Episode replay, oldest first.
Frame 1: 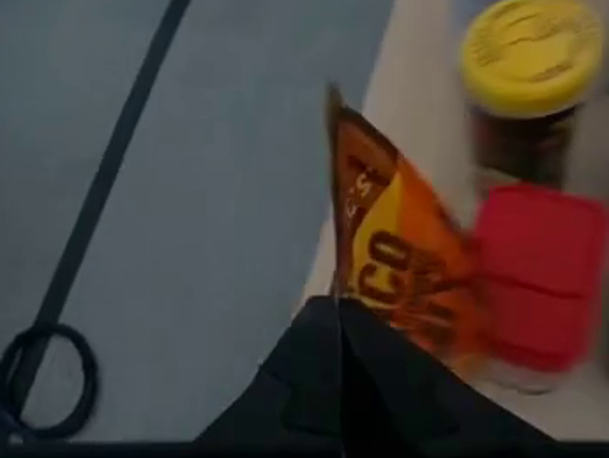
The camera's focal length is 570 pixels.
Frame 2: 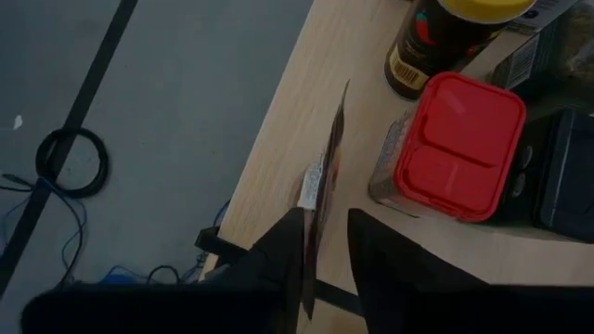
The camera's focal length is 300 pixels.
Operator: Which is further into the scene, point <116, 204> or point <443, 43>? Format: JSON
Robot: {"result": "point <116, 204>"}
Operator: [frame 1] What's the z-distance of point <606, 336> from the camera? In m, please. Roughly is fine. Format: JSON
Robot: {"result_m": 0.3}
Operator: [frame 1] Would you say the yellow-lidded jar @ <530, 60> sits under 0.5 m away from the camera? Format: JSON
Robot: {"result": true}
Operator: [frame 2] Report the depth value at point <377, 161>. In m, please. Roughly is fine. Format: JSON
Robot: {"result_m": 0.2}
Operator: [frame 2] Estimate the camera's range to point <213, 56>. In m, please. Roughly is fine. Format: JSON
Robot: {"result_m": 1.2}
